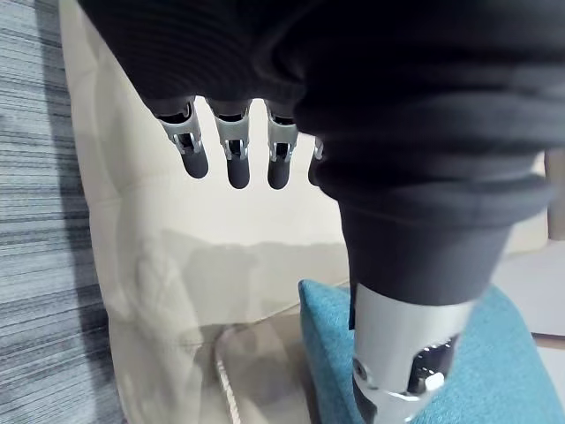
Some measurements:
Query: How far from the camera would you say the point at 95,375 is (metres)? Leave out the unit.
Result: 0.518
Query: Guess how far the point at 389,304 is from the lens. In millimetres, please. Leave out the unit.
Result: 68
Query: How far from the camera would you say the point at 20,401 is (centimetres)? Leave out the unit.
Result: 44.4
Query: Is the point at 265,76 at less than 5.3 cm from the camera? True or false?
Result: False.
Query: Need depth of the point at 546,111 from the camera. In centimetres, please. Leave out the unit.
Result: 4.8
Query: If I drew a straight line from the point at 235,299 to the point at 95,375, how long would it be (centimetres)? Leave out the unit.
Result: 42.0
